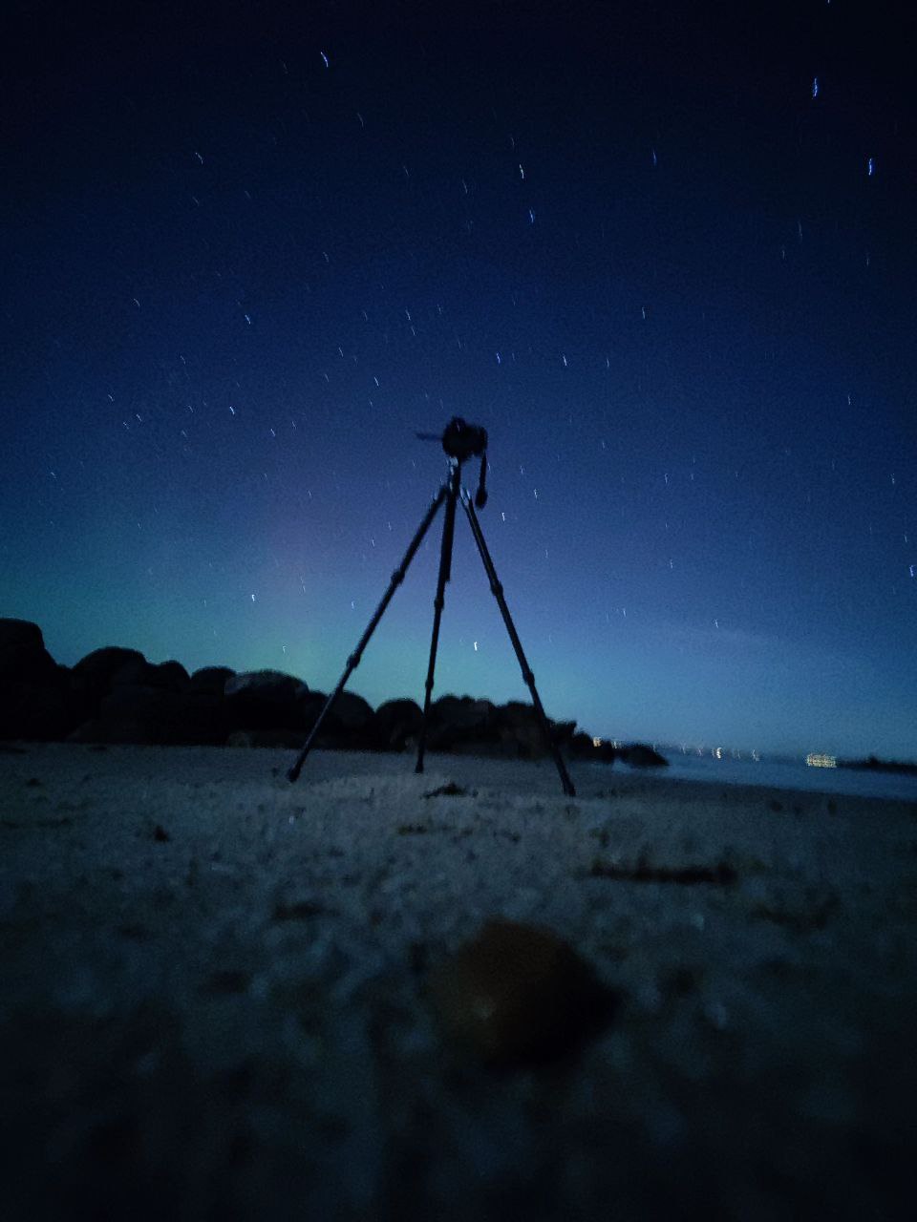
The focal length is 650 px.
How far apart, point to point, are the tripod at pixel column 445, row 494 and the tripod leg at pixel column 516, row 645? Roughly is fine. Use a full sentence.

The distance of the tripod at pixel column 445, row 494 from the tripod leg at pixel column 516, row 645 is about 2 feet.

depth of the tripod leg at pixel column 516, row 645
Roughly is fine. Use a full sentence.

The distance from the camera to the tripod leg at pixel column 516, row 645 is 7 feet.

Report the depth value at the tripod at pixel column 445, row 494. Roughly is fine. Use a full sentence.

The z-distance from the camera to the tripod at pixel column 445, row 494 is 8 feet.

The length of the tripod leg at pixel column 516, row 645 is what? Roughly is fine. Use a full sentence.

The object referred to as the tripod leg at pixel column 516, row 645 is roughly 4 feet long.

